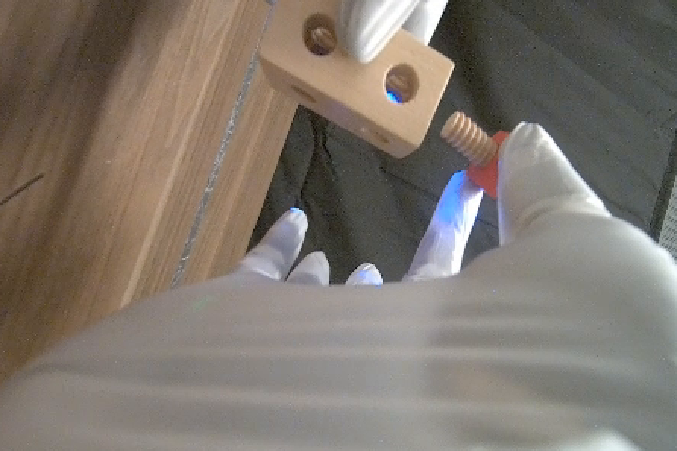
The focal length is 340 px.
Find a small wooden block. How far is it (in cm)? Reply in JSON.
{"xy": [340, 87], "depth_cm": 11.0}
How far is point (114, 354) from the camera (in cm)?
6.3
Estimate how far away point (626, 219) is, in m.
0.740
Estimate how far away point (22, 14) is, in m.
0.116
